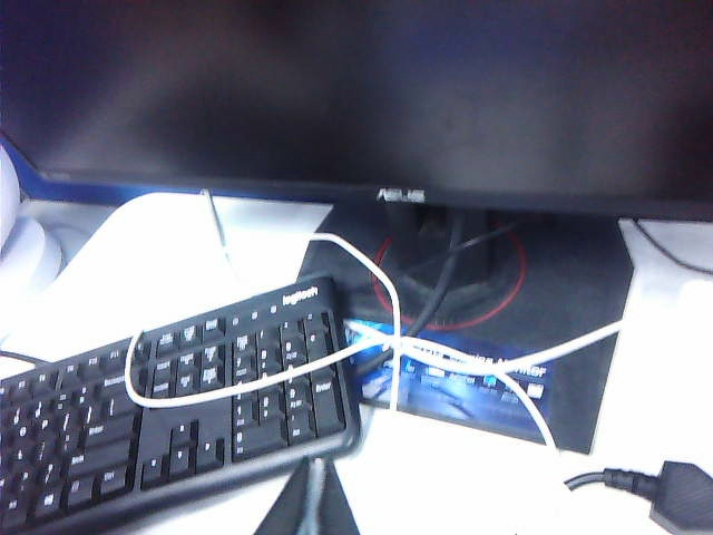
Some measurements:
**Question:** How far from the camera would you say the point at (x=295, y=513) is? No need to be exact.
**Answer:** 8 centimeters

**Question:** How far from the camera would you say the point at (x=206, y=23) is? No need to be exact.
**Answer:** 24 centimeters

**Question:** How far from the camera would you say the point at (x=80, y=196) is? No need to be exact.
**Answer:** 67 centimeters

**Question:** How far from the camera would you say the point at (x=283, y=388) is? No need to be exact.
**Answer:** 34 centimeters

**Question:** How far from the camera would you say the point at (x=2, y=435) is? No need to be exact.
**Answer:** 38 centimeters

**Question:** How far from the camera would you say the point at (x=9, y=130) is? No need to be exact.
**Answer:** 37 centimeters

